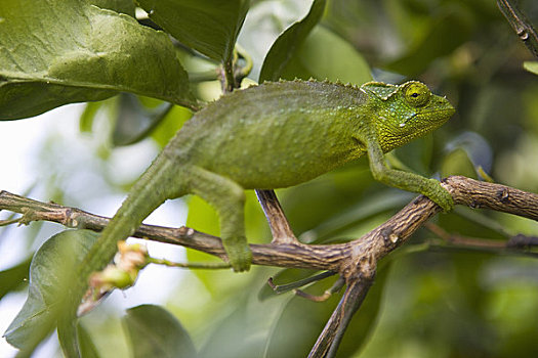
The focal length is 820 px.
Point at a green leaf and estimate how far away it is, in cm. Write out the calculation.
Location: (48, 286)
Edges: (18, 348), (76, 230)
Span in the image = √((76 − 18)² + (348 − 230)²) = 131 px
True span ≈ 4.8 cm
Depth = focal length × true span ÷ span in the image = 820 × 4.8 ÷ 131 = 30.0 cm
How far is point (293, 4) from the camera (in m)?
0.396
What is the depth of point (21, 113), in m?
0.322
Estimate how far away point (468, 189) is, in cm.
32.3
